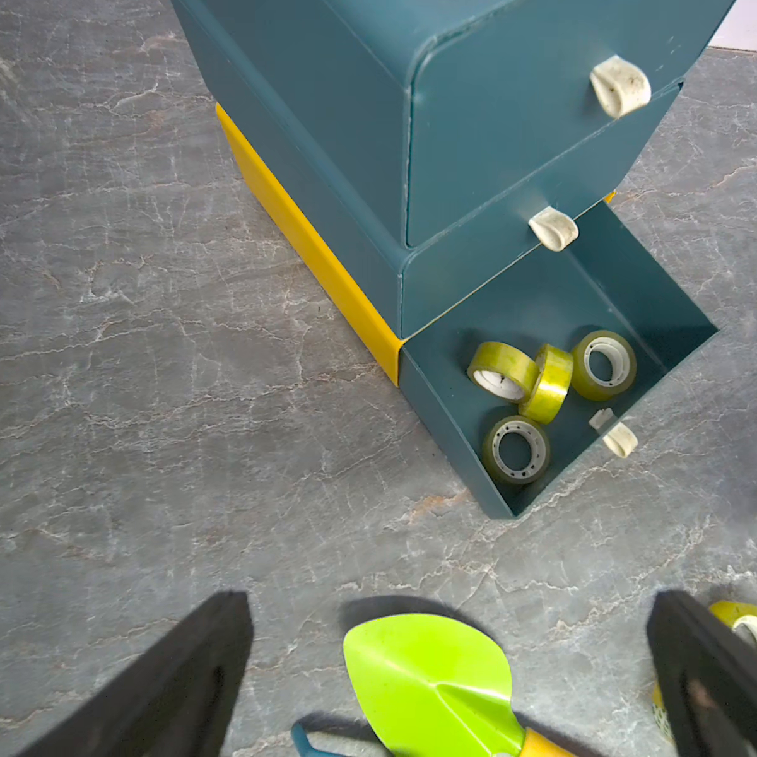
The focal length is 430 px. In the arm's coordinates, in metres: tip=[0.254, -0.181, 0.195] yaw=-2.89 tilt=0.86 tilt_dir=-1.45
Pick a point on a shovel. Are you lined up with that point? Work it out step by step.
Shovel: at (430, 674)
Going straight down, the gripper lands at: (400, 577)
Offset right in the image ~ 0.019 m
Offset up in the image ~ -0.048 m
Image right, in the arm's axes = (cos(yaw), sin(yaw)) = (cos(-2.89), sin(-2.89)) = (-0.969, -0.249)
Image up, in the arm's axes = (-sin(yaw), cos(yaw)) = (0.249, -0.969)
Move = offset right * image right + offset up * image up = 0.019 * (-0.969, -0.249) + (-0.048) * (0.249, -0.969) = (-0.030, 0.042) m
New position = tip + move = (0.254, -0.181) + (-0.030, 0.042) = (0.224, -0.139) m
Length of the move = sqrt((-0.030)**2 + 0.042**2) = 0.052 m
Lined up (within 0.02 m)? 0.052 >= 0.02, so no
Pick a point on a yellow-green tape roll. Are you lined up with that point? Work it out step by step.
Yellow-green tape roll: at (556, 364)
Going straight down, the gripper lands at: (400, 577)
Offset right in the image ~ 0.094 m
Offset up in the image ~ 0.117 m
Image right, in the arm's axes = (cos(yaw), sin(yaw)) = (cos(-2.89), sin(-2.89)) = (-0.969, -0.249)
Image up, in the arm's axes = (-sin(yaw), cos(yaw)) = (0.249, -0.969)
Move = offset right * image right + offset up * image up = 0.094 * (-0.969, -0.249) + 0.117 * (0.249, -0.969) = (-0.062, -0.137) m
New position = tip + move = (0.254, -0.181) + (-0.062, -0.137) = (0.192, -0.318) m
Length of the move = sqrt((-0.062)**2 + (-0.137)**2) = 0.150 m
Lined up (within 0.02 m)? 0.150 >= 0.02, so no
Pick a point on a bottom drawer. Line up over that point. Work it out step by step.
Bottom drawer: at (598, 285)
Going straight down, the gripper lands at: (400, 577)
Offset right in the image ~ 0.154 m
Offset up in the image ~ 0.201 m
Image right, in the arm's axes = (cos(yaw), sin(yaw)) = (cos(-2.89), sin(-2.89)) = (-0.969, -0.249)
Image up, in the arm's axes = (-sin(yaw), cos(yaw)) = (0.249, -0.969)
Move = offset right * image right + offset up * image up = 0.154 * (-0.969, -0.249) + 0.201 * (0.249, -0.969) = (-0.099, -0.233) m
New position = tip + move = (0.254, -0.181) + (-0.099, -0.233) = (0.155, -0.414) m
Length of the move = sqrt((-0.099)**2 + (-0.233)**2) = 0.253 m
Lined up before moving (within 0.02 m)? 0.253 >= 0.02, so no
